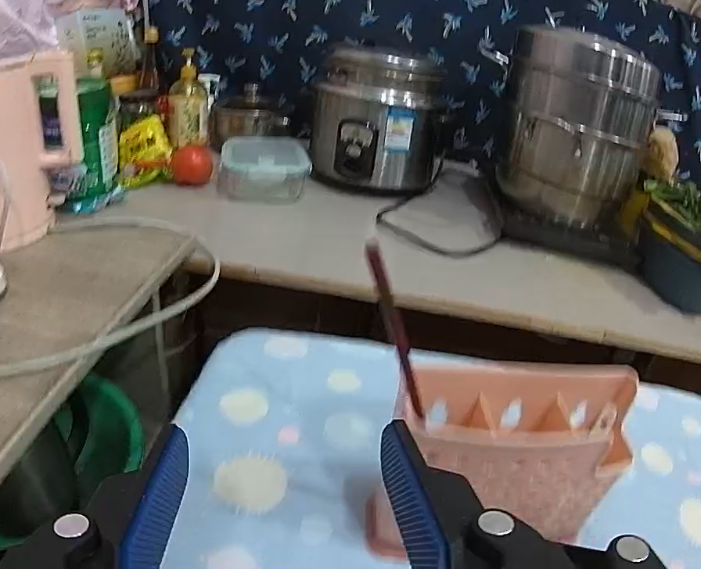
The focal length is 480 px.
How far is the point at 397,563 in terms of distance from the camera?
0.322 metres

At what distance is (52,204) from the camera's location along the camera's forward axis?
1.842 feet

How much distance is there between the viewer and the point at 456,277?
0.652 meters

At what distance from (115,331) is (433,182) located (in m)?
0.714

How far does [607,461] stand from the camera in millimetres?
313

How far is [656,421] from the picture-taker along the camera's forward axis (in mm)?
488

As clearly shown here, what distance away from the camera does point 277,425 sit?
1.423 feet

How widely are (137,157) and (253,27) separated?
0.448 metres

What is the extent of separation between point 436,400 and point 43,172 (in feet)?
1.842

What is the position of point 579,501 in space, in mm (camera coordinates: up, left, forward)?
(-156, -176, 303)

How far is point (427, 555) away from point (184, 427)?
15.22 inches

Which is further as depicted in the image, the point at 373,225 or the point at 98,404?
the point at 373,225

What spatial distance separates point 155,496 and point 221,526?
290 mm

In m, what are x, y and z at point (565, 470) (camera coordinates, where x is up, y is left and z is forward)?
(-0.118, -0.144, 0.276)

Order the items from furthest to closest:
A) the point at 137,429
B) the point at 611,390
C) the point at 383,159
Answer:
the point at 383,159, the point at 137,429, the point at 611,390

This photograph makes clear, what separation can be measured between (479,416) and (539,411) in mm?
51

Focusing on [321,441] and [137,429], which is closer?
[321,441]

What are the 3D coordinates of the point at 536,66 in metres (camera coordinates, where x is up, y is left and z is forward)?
(0.352, -0.312, 0.686)

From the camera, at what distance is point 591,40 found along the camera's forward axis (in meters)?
0.620

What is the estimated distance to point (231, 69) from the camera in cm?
108.1

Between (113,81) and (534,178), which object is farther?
(113,81)

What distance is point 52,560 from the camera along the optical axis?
57mm

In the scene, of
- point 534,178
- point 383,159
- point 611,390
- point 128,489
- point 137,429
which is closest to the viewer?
point 128,489
